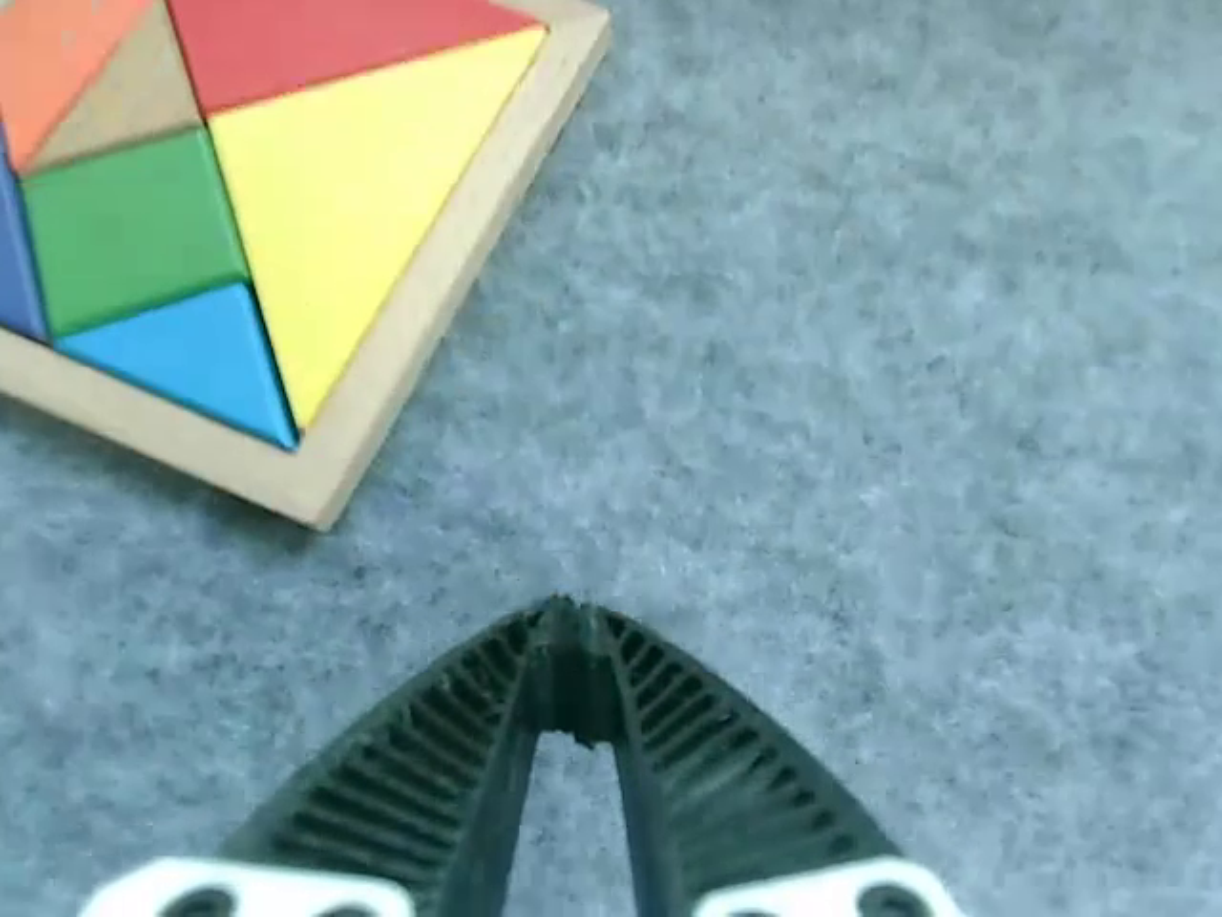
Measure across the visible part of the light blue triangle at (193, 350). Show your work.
Physical span ≈ 2.1 cm
Endpoints: (174, 397), (220, 288)
Span in the image = sqrt((220 - 174)^2 + (397 - 288)^2) = 118 px
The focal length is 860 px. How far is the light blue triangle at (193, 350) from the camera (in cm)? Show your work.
Distance = focal length * physical span / span in the image = 860 * 2.1 / 118 = 15.3 cm
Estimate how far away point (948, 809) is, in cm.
14.3
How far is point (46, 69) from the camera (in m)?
0.166
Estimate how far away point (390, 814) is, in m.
0.084
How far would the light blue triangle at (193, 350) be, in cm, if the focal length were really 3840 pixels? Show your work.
Distance = focal length * physical span / span in the image = 3840 * 2.1 / 118 = 68.3 cm
